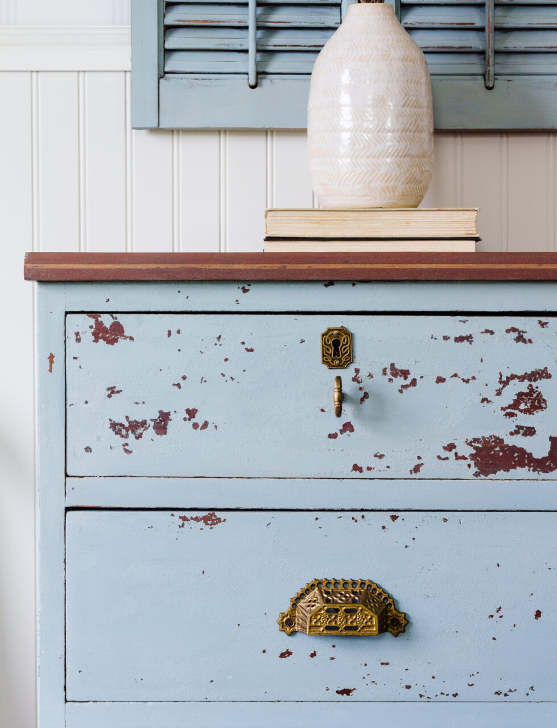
Prompt: How wide is the brass keyhole escutcheon, so I know how far to open the claw? A rough figure will do.
Response: Roughly 26 mm.

Prompt: The decorative brass hardware seen at (342,609) or the brass keyhole escutcheon: which one's larger?
Response: The decorative brass hardware.

Prompt: From the image, estimate how long the stack of book really is. A rough figure will do.
Response: Roughly 190 mm.

Prompt: How far is the brass keyhole escutcheon from me, looking through this camera? A rough figure will do.
Response: Roughly 758 mm.

